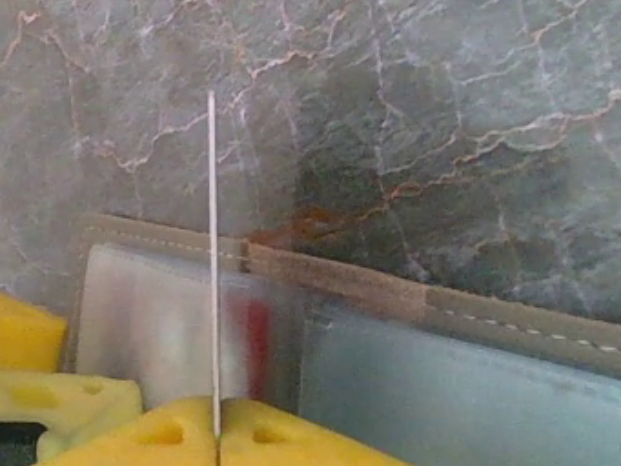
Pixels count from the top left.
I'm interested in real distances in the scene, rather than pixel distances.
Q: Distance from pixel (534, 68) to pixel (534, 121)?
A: 0.7 centimetres.
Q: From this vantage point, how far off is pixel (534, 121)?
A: 10.3 centimetres.
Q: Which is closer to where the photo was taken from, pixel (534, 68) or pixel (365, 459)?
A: Pixel (365, 459).
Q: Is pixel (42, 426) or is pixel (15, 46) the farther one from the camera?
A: Pixel (15, 46).
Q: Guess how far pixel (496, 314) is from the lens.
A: 10.7 centimetres.
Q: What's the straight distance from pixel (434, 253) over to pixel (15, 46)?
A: 15.7 centimetres.
